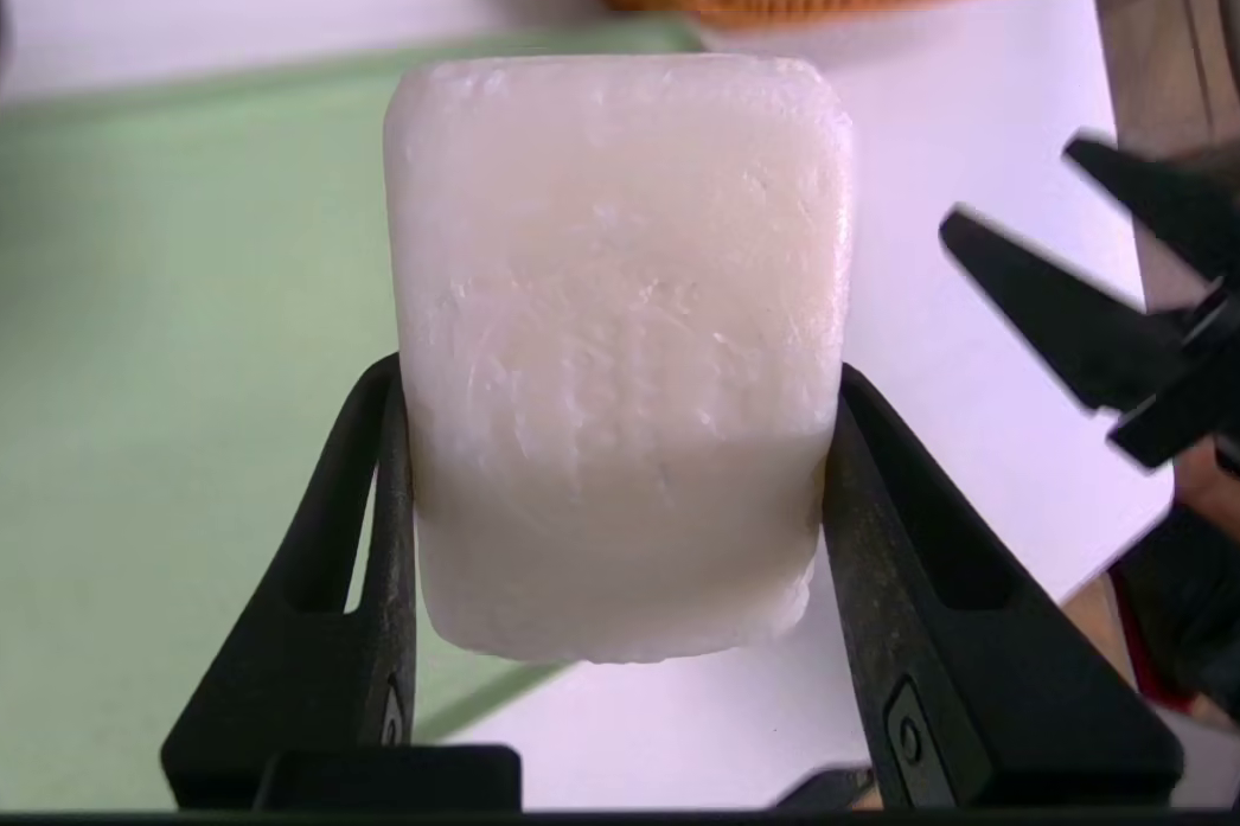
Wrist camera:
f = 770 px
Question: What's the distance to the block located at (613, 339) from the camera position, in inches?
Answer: Depth: 3.8 in.

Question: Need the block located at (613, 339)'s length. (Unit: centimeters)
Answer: About 8.2 cm, I think.

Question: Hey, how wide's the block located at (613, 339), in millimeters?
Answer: Just about 57 mm.

